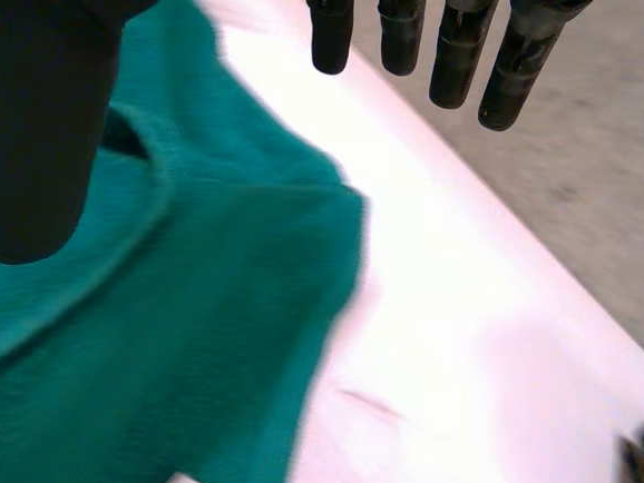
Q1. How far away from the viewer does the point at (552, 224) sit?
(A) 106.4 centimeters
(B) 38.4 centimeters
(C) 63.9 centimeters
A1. (C)

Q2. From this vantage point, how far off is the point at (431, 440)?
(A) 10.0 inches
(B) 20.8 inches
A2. (A)

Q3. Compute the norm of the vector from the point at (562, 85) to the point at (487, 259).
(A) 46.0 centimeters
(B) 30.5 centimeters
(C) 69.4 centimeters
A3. (B)

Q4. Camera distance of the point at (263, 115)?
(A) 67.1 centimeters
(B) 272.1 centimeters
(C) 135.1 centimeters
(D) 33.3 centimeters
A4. (D)

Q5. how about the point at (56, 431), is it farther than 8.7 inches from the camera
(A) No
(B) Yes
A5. (A)

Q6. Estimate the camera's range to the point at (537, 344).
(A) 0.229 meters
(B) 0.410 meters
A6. (B)

